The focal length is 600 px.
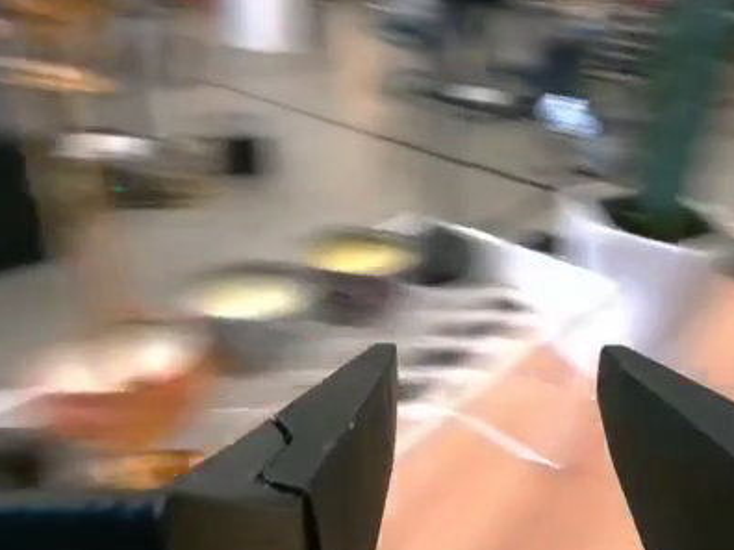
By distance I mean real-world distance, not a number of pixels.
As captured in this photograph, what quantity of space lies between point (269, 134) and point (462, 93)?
4.621 feet

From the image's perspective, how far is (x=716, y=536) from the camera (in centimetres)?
6.4

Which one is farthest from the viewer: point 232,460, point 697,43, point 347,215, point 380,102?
point 380,102

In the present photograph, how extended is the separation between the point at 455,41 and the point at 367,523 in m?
4.46

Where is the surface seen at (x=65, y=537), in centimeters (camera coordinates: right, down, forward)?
(-1.8, 1.6, 3.8)

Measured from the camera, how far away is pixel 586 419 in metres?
0.46

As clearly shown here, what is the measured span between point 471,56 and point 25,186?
9.660 ft

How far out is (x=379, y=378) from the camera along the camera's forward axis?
9.1cm

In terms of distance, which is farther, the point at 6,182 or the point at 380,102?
the point at 380,102

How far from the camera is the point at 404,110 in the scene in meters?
4.37

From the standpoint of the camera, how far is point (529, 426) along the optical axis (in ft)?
1.48

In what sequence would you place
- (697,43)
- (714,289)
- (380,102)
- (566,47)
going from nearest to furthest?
1. (697,43)
2. (714,289)
3. (566,47)
4. (380,102)

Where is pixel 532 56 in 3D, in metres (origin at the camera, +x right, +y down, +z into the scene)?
(1.117, -1.472, 3.896)

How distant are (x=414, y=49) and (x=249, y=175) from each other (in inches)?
71.22

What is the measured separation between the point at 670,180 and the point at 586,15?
146.99 inches

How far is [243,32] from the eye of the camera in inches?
187.71

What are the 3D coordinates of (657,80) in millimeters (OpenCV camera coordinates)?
(210, -141, 408)

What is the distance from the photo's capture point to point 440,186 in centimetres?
319.6

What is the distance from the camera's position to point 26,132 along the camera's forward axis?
2.26 meters

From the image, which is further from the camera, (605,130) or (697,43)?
(605,130)

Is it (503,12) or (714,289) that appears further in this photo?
(503,12)

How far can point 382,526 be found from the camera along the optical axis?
38.1cm

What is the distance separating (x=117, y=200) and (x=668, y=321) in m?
2.94
